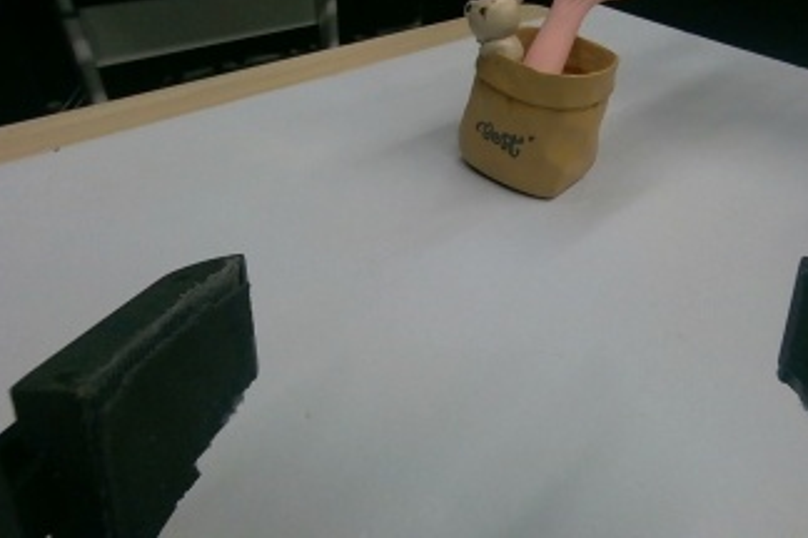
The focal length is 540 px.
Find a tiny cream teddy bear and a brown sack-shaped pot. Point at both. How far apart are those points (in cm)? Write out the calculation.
Tiny cream teddy bear: at (492, 11), depth ≈ 28.1 cm
Brown sack-shaped pot: at (529, 130), depth ≈ 29.5 cm
Gap across the image ≈ 6.3 cm
Depth gap = 29.5 − 28.1 = 1.4 cm
Total distance = √(gap across the image² + depth gap²) = √(6.3² + 1.4²) = 6.5 cm
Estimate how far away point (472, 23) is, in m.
0.288
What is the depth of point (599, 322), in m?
0.251
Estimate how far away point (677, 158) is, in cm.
38.0
